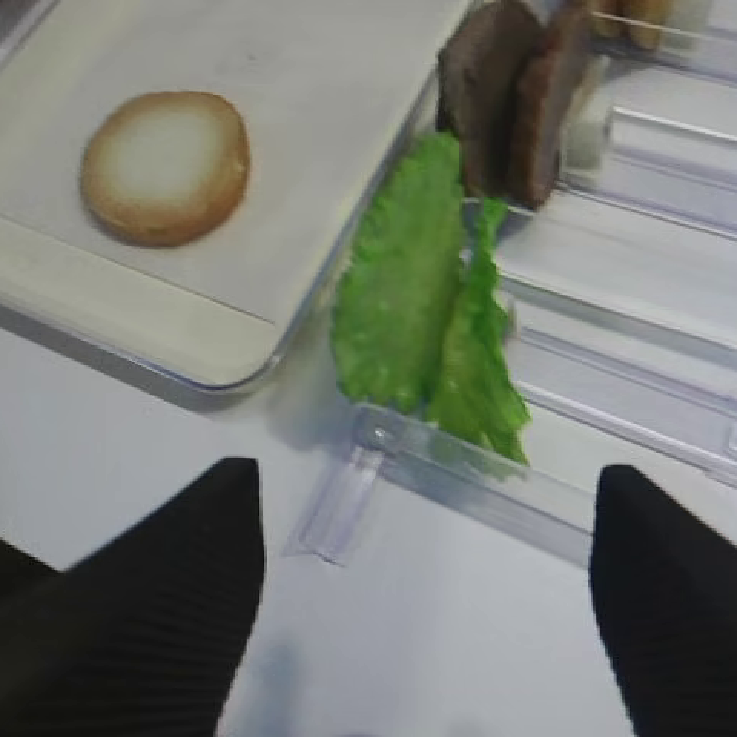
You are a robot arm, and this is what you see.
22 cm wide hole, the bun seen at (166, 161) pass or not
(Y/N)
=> Y
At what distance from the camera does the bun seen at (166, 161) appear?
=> I'd estimate 0.411 m.
